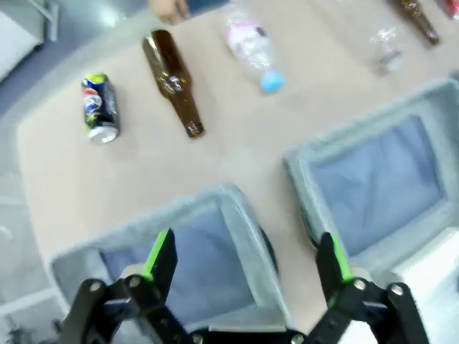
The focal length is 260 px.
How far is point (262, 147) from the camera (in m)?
0.382
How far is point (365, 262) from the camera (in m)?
0.340
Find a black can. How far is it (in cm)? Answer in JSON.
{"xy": [101, 111], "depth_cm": 37.2}
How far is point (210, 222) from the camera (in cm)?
37.5
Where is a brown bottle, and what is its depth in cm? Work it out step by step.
Location: (173, 78)
Opposite edges: (160, 91), (190, 77)
Size in the image = sqrt((190 - 160)^2 + (91 - 77)^2) = 33 px
Actual size: about 4.9 cm
Depth = focal length * actual size / size in the image = 260 * 4.9 / 33 = 38.6 cm
